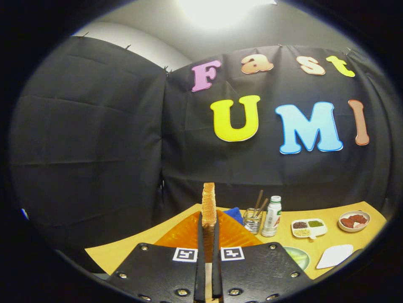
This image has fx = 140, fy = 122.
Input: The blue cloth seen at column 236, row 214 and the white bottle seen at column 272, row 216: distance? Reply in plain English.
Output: A straight line from the blue cloth seen at column 236, row 214 to the white bottle seen at column 272, row 216 would be 17.4 cm long.
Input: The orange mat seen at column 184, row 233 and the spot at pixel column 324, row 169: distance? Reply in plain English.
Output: A straight line from the orange mat seen at column 184, row 233 to the spot at pixel column 324, row 169 would be 75.2 cm long.
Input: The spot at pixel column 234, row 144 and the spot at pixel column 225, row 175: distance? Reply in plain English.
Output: A straight line from the spot at pixel column 234, row 144 to the spot at pixel column 225, row 175 would be 21.7 cm long.
